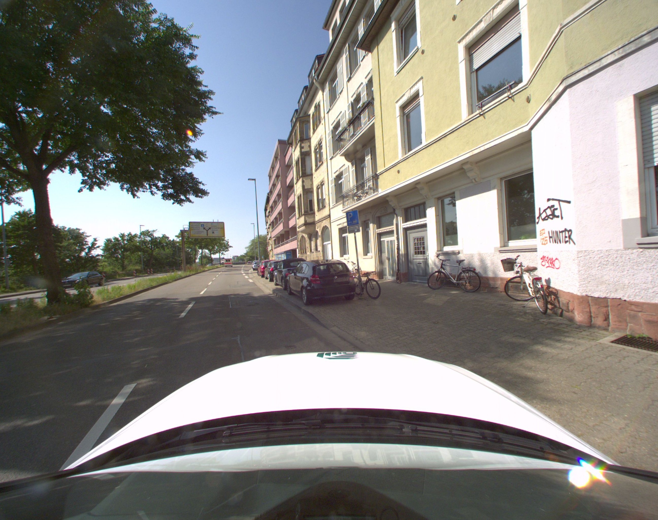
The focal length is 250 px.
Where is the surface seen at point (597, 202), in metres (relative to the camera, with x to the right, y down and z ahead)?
(4.25, -0.89, 3.96)

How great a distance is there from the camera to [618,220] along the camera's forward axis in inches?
147

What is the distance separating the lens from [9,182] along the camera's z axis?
10668 millimetres

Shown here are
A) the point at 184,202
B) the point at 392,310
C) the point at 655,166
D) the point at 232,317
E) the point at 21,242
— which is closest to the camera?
the point at 655,166

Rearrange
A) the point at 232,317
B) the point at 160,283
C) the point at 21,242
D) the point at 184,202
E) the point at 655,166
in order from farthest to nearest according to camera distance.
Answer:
the point at 21,242, the point at 160,283, the point at 184,202, the point at 232,317, the point at 655,166

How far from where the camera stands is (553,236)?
192 inches

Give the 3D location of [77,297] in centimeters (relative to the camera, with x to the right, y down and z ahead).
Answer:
(-944, 140, 908)

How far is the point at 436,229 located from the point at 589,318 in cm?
578

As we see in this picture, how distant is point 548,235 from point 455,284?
3.48 m

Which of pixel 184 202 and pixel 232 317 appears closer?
pixel 232 317

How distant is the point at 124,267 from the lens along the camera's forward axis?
153ft

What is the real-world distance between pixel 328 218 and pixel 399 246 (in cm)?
860

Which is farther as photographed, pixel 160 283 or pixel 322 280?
pixel 160 283

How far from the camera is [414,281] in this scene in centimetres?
1090

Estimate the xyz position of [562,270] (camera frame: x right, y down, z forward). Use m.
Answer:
(4.31, 0.22, 4.62)

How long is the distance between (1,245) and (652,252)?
144ft

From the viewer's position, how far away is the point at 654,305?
3460 mm

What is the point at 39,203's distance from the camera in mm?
9002

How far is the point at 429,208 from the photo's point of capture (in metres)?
9.66

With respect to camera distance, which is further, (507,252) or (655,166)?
(507,252)

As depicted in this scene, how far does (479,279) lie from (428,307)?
2537 mm

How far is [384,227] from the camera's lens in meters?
12.6

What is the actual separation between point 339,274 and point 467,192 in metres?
5.02
